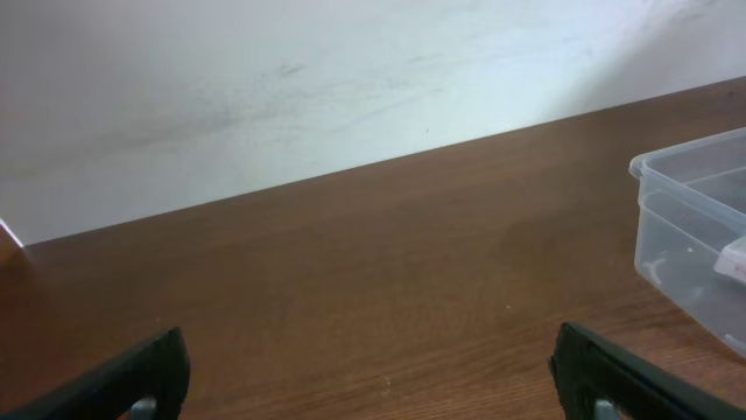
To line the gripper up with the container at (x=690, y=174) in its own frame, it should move 24.6 centimetres right and 3.0 centimetres down.
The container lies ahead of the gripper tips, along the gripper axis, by 20.4 centimetres.
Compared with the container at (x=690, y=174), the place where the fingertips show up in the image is lower.
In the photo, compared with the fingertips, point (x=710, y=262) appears higher.
